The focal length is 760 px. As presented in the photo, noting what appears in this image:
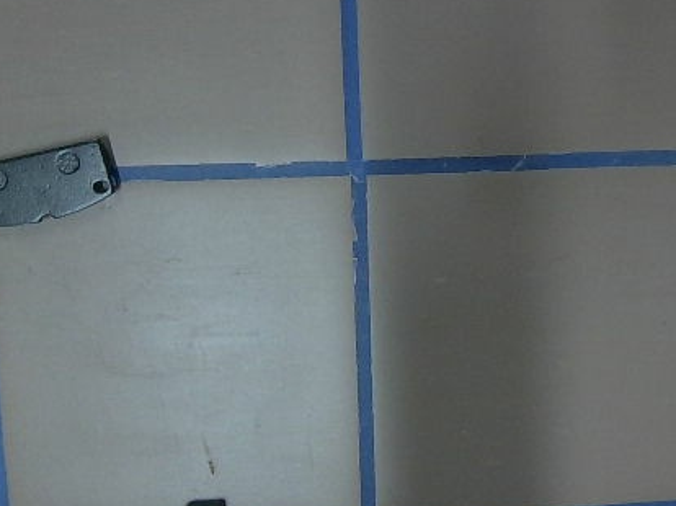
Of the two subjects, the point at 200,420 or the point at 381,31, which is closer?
the point at 381,31

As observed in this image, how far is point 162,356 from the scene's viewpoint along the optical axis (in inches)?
19.70

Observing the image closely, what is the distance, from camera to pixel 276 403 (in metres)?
0.50

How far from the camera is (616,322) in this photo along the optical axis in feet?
1.60

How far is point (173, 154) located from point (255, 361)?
5.59 inches

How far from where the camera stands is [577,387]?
0.49m

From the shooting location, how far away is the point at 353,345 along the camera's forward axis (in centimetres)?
49.5

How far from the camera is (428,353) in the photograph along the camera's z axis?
0.49 meters

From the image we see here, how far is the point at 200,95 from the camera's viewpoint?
474 millimetres

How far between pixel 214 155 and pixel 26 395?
0.651 ft

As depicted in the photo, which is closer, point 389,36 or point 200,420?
point 389,36

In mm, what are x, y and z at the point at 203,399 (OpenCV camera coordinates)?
(-87, 95, 504)

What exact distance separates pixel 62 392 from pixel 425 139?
28.5 cm

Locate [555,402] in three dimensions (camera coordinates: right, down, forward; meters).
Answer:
(0.145, 0.100, 0.496)

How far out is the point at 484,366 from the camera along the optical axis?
49.4cm

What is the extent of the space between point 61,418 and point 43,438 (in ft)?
0.06

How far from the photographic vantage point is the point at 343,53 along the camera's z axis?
0.47m

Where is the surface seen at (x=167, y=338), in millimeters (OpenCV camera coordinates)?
(-109, 55, 498)

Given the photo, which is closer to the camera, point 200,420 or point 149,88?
point 149,88

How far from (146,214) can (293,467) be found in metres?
0.19

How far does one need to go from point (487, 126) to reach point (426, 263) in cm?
9.5
